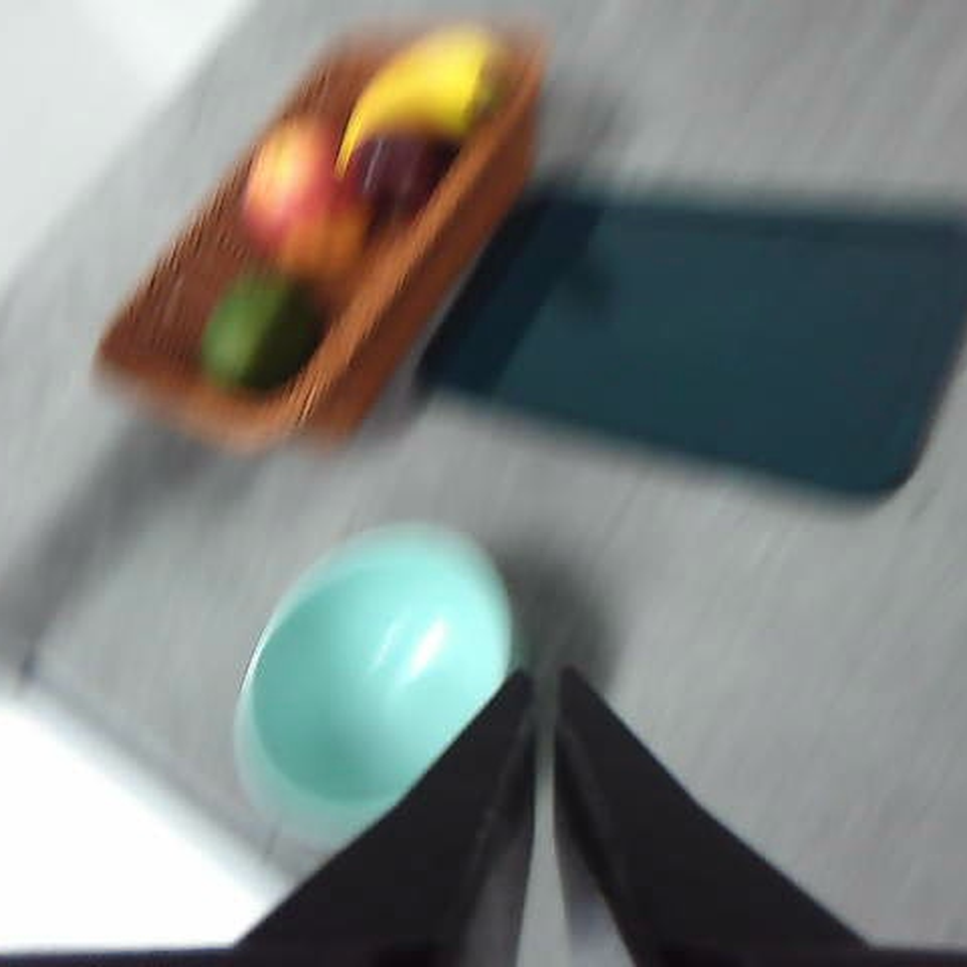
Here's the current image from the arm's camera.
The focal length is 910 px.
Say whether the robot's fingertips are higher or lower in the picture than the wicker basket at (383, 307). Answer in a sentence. The robot's fingertips are lower in the picture.
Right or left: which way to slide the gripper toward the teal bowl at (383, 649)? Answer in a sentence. Relative to the gripper, the teal bowl at (383, 649) is on the left.
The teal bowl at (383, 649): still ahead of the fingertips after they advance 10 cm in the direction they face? yes
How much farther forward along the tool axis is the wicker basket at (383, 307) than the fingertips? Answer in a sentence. Depth-wise, along the approach, the wicker basket at (383, 307) lies in front of the fingers by 36.2 cm.
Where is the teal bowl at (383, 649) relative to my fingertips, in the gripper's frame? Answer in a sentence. The fingertips will meet the teal bowl at (383, 649) after a gripper-frame move of 7.2 cm to the left, 15.1 cm down and 25.6 cm forward.
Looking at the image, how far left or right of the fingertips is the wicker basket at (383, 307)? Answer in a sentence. The left/right displacement of the wicker basket at (383, 307) relative to the tool tip is 8.0 cm to the left.
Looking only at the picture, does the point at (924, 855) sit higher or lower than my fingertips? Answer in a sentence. The point at (924, 855) is lower in the picture.
